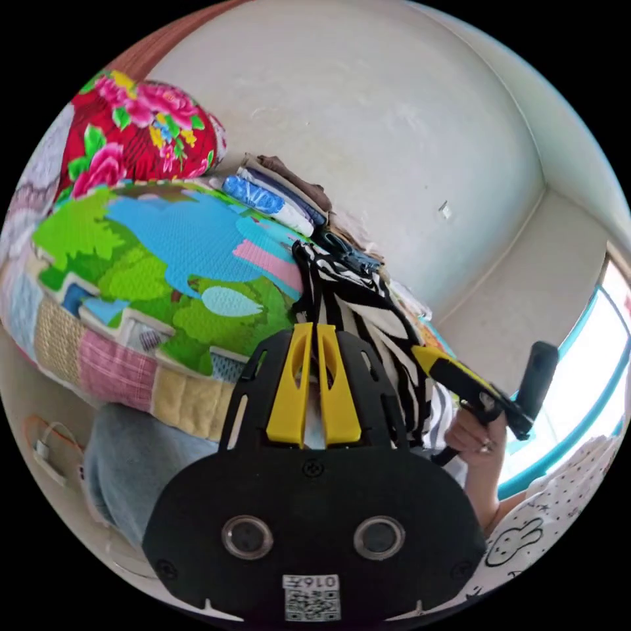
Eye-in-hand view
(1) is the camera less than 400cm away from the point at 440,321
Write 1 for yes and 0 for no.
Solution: 1
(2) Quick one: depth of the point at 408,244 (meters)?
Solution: approximately 1.231m
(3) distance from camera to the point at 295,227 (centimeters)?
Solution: approximately 68.5cm
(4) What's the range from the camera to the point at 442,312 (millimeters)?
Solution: approximately 1888mm
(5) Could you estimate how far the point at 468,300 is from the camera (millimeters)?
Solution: approximately 1722mm
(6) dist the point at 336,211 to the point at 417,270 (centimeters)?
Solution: approximately 92.7cm
